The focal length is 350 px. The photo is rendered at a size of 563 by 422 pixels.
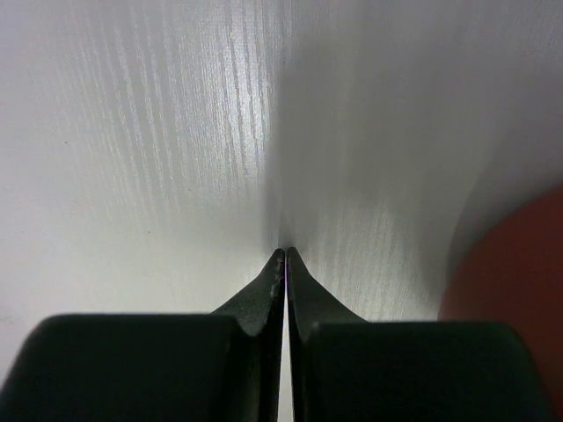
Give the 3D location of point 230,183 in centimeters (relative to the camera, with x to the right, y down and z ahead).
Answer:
(-2.1, -1.1, 12.9)

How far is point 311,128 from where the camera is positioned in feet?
0.373

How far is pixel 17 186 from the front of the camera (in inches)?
5.49

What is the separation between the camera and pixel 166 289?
0.167 metres

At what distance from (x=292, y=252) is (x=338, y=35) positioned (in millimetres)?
77

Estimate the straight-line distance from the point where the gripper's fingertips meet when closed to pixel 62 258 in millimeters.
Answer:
105

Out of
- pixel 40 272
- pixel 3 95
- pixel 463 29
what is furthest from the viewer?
pixel 40 272

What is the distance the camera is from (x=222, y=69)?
0.106 metres

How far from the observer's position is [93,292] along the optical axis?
17.4 centimetres

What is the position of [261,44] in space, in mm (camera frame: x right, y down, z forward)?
(-7, -49, 101)

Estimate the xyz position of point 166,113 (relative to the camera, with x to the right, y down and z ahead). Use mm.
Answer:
(-40, -33, 116)

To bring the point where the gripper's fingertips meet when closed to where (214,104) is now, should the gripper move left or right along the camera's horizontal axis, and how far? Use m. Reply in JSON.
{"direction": "left", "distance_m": 0.022}

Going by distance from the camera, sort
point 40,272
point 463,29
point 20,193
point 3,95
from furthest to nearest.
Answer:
1. point 40,272
2. point 20,193
3. point 3,95
4. point 463,29

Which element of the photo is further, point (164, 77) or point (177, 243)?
point (177, 243)

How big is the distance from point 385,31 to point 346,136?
3.3 cm

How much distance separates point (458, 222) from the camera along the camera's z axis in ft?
0.422

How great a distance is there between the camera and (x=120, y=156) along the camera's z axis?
4.99 inches

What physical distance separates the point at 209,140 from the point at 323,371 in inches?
4.00

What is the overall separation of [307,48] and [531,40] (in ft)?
0.201

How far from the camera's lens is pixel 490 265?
122 millimetres

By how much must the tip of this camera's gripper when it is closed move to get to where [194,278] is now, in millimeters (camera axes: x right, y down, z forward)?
(-41, 12, 10)

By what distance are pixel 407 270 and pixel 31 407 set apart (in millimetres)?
136

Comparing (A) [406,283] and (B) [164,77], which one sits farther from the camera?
(A) [406,283]

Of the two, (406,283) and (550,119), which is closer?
(550,119)

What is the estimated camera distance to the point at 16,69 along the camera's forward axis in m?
0.112

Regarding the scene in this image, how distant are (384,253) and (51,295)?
16.9 cm

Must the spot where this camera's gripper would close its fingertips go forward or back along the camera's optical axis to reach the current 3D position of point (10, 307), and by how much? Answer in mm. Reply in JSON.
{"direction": "forward", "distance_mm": 38}
